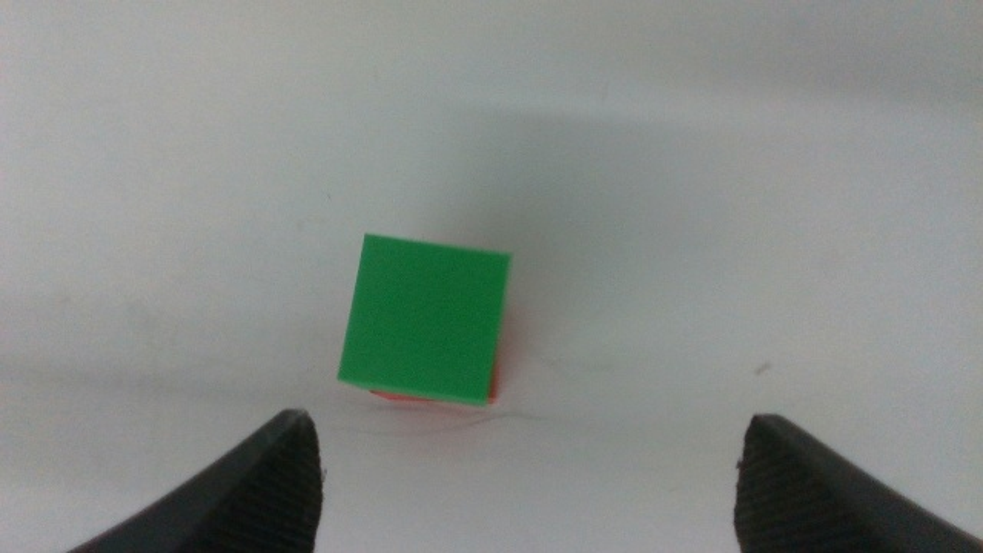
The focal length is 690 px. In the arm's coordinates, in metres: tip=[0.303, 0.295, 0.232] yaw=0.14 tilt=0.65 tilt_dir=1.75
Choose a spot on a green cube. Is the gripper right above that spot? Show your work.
Green cube: at (426, 315)
Going straight down, the gripper lands at: (520, 475)
Gap right in the picture ≈ -0.033 m
Gap up in the picture ≈ 0.051 m
Picture right, in the arm's axes = (cos(yaw), sin(yaw)) = (cos(0.14), sin(0.14)) = (0.990, 0.140)
Picture up, in the arm's axes = (-sin(yaw), cos(yaw)) = (-0.140, 0.990)
Move = gap right × picture right + gap up × picture up = -0.033 × (0.990, 0.140) + 0.051 × (-0.140, 0.990) = (-0.040, 0.046) m
Target = tip + move = (0.303, 0.295) + (-0.040, 0.046) = (0.263, 0.341) m
Length of the move = √((-0.040)² + 0.046²) = 0.061 m
Lined up (within 0.02 m)? 0.061 ≥ 0.02, so no
